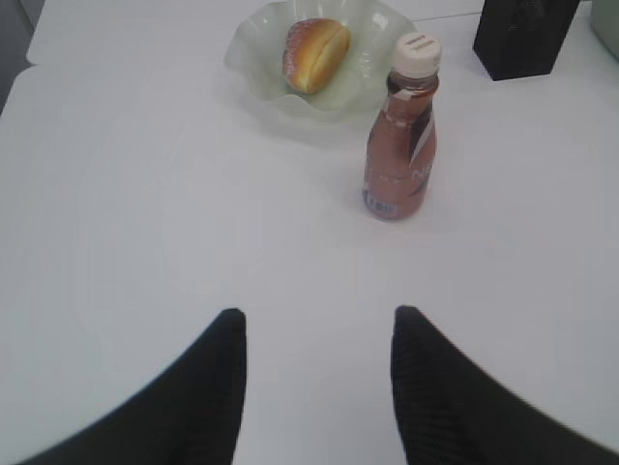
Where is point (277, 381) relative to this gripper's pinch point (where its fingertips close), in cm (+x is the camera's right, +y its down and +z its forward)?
(-2.6, 8.6, 22.3)

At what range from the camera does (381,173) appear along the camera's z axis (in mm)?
384

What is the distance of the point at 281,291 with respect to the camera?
0.39 meters

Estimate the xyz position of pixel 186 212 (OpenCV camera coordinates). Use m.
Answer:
(-0.115, -0.004, 0.442)

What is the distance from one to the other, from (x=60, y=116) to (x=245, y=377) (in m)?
0.51

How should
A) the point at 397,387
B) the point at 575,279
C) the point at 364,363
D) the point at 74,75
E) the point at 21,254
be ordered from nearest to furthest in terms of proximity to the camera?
1. the point at 397,387
2. the point at 364,363
3. the point at 575,279
4. the point at 21,254
5. the point at 74,75

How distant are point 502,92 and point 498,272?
0.773ft

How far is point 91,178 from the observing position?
0.47 m

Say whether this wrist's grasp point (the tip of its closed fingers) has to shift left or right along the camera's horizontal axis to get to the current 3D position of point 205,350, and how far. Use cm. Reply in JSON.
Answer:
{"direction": "left", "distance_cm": 2.3}

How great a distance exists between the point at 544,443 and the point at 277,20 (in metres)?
0.55

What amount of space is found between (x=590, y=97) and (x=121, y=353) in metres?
0.53

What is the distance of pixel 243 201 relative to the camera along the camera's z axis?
0.45 m

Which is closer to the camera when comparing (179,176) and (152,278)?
(152,278)

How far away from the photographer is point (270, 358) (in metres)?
0.35

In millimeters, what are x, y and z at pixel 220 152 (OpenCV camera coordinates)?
(-92, -66, 488)

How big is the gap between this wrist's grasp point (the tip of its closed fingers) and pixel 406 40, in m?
0.26

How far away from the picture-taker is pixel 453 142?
486mm

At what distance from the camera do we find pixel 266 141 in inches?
19.52

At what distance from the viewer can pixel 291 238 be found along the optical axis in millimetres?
420

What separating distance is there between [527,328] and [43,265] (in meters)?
0.40

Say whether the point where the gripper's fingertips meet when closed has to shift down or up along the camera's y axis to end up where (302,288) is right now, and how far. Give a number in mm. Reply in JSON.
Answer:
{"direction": "down", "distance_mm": 26}

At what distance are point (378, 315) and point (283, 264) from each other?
90 millimetres

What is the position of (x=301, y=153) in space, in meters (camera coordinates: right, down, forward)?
(-0.009, -0.065, 0.484)

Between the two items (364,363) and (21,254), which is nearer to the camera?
(364,363)

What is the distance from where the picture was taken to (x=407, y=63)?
0.32 m

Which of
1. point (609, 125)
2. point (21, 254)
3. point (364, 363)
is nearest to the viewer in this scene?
point (364, 363)

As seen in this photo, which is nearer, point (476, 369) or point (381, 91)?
point (476, 369)
